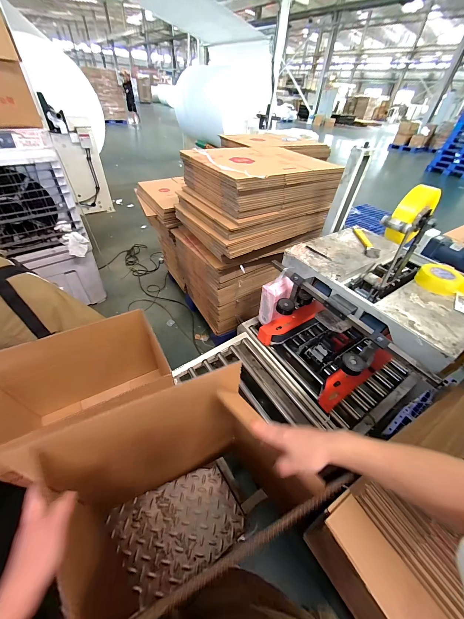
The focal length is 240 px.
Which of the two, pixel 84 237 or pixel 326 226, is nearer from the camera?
pixel 326 226

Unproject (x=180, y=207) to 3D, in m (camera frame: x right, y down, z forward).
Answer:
(-0.286, -0.563, 1.296)

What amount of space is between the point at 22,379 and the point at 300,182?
1.359 meters

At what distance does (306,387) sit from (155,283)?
1.700 m

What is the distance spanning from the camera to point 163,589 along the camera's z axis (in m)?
0.619

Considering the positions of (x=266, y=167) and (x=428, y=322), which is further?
(x=266, y=167)

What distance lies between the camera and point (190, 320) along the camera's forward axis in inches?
76.82

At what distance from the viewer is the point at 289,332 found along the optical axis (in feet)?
3.863

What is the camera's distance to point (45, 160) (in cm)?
135.1

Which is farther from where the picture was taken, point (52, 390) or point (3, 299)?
point (52, 390)

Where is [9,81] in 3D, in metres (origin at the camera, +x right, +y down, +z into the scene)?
(-1.111, -1.139, 1.177)

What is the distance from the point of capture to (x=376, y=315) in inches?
31.50

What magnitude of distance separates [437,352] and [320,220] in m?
0.896

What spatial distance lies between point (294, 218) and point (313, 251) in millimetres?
268

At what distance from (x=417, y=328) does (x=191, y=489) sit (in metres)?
0.887

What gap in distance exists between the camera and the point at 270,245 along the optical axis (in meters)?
1.227

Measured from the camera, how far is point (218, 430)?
71.5 centimetres

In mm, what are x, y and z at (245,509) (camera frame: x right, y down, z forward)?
(46, 665, 784)

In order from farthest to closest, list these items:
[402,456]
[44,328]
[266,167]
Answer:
1. [266,167]
2. [44,328]
3. [402,456]

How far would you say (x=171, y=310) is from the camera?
202.0 centimetres

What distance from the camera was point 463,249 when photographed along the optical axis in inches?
39.54

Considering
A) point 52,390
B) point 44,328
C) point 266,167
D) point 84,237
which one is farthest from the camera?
point 84,237

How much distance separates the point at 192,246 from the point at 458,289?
1.203 m
